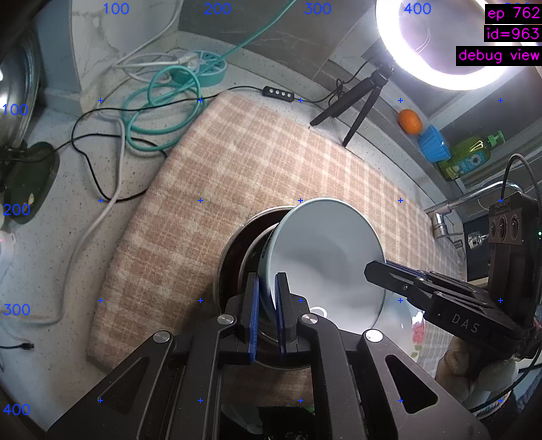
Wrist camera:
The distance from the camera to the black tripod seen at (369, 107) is 13 in.
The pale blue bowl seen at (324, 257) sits 7 in from the camera.
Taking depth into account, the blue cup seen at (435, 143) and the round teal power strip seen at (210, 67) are 23 in apart.
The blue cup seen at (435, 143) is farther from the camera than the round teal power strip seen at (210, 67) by 4 in.
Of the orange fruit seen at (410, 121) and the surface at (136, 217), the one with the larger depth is the orange fruit seen at (410, 121).
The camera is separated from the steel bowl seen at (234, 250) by 6 in.
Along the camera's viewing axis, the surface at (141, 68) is 11 in out.
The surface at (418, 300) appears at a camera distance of 4 in.
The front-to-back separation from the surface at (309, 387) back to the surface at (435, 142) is 7 in.
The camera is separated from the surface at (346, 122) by 18 in.
